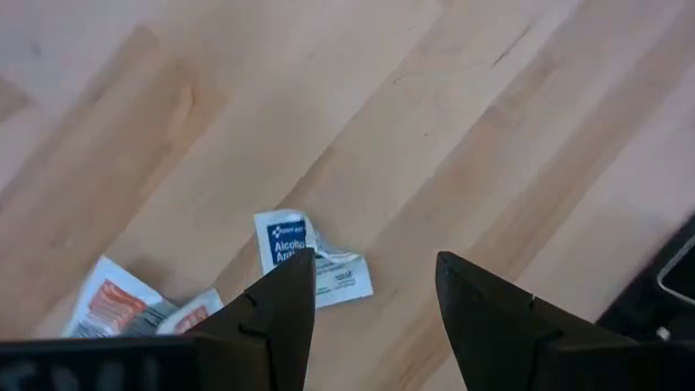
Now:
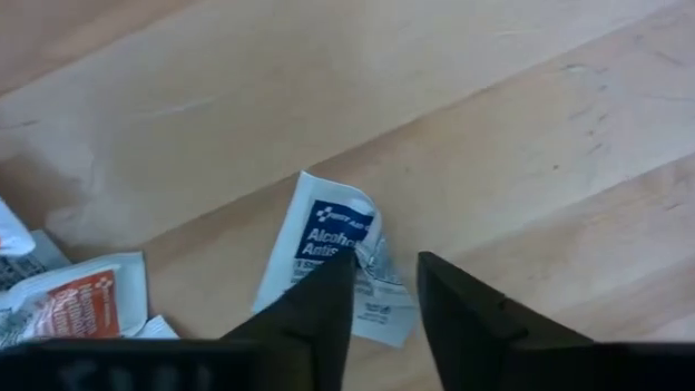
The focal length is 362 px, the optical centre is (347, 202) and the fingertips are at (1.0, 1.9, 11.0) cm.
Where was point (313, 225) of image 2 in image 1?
[274, 241]
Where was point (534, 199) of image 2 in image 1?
[423, 159]
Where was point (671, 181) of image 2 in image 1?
[505, 108]
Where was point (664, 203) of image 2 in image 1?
[512, 123]
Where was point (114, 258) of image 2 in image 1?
[202, 297]
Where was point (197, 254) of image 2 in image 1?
[243, 278]
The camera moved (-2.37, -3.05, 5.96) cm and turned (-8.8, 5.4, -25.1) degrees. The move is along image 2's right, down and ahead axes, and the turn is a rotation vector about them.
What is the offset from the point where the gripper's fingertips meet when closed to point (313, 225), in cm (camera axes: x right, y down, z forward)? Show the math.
Match in image 1: (274, 241)
Lens distortion: small
Without the rotation = (274, 241) rotated by (8.8, -5.4, 25.1) degrees = (241, 144)
Shift in y = 144 − 225 = -81 px
Pixels from centre = 144 − 202 = -58 px
Depth = (focal length × move down − pixels from centre × move ahead) / shift = (362 × (-3.05) − (-58) × 5.96) / (-81) = (-1104.1 − (-345.68)) / (-81) = -758.42 / (-81) = 9.4 cm
Right of the camera = (x − centre x) × depth / focal length = (313 − 347) × 9.4 / 362 = -0.9 cm
Down from the camera = (y − centre y) × depth / focal length = (225 − 202) × 9.4 / 362 = 0.6 cm
From the fingertips = (right, down, depth) − fingertips = (-0.9, 0.6, 9.4) − (1.0, 1.9, 11.0) = (-1.9, -1.3, -1.6) cm
Would closing now pinch that exact spot? no
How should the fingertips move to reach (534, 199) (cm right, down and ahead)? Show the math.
Match in image 1: (423, 159)
Lens distortion: small
Without the rotation = (423, 159) rotated by (8.8, -5.4, 25.1) degrees = (413, 134)
Shift in x = 413 − 534 = -121 px
Pixels from centre = 413 − 347 = 66 px
Depth = (focal length × move right − pixels from centre × move ahead) / shift = (362 × (-2.37) − 66 × 5.96) / (-121) = (-857.94 − 393.36) / (-121) = -1251.3 / (-121) = 10.3 cm
Right of the camera = (x − centre x) × depth / focal length = (534 − 347) × 10.3 / 362 = 5.3 cm
Down from the camera = (y − centre y) × depth / focal length = (199 − 202) × 10.3 / 362 = -0.1 cm
From the fingertips = (right, down, depth) − fingertips = (5.3, -0.1, 10.3) − (1.0, 1.9, 11.0) = (4.3, -2.0, -0.7) cm
Would closing now pinch that exact spot? no
